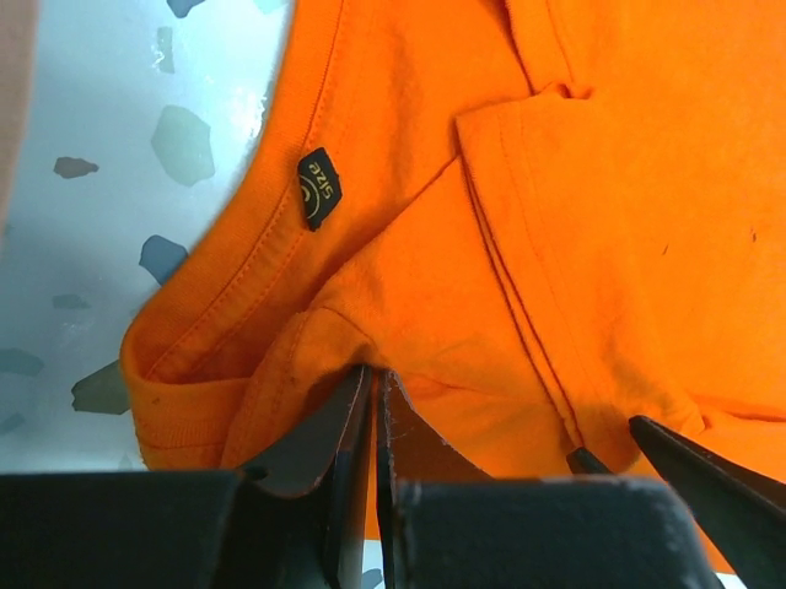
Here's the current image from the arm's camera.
Does the black size label at (321, 187) have a width smaller than 0.024 m? Answer yes or no.

Yes.

Moving the orange t-shirt at (553, 239) horizontally to reach the black size label at (321, 187): right or left?

Left.

